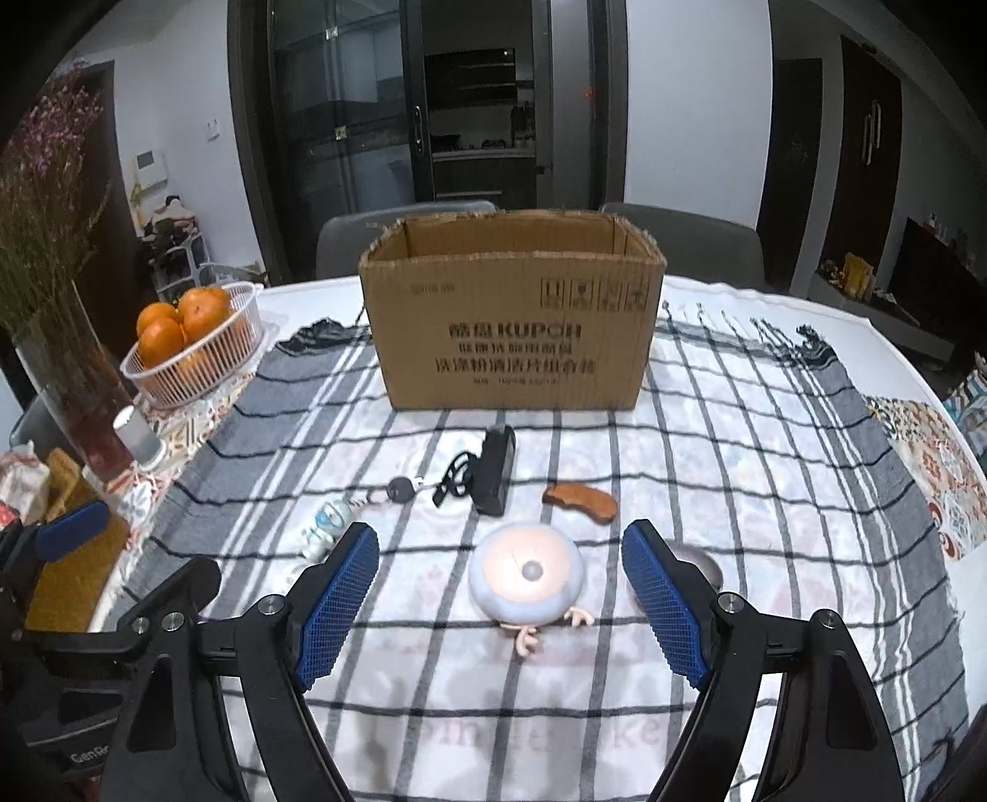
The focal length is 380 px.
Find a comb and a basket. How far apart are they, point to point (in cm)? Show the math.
Comb: pixel (580, 503), depth ≈ 26.6 cm
Basket: pixel (190, 363), depth ≈ 36.4 cm
Offset across the image ≈ 47.4 cm
Depth offset = 36.4 - 26.6 = 9.8 cm
Total distance = sqrt(offset across the image^2 + depth offset^2) = sqrt(47.4^2 + 9.8^2) = 48.4 cm
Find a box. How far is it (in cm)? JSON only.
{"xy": [512, 327], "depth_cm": 28.6}
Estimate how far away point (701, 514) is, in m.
0.26
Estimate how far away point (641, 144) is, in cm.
100.9
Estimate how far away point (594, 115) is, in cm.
108.9
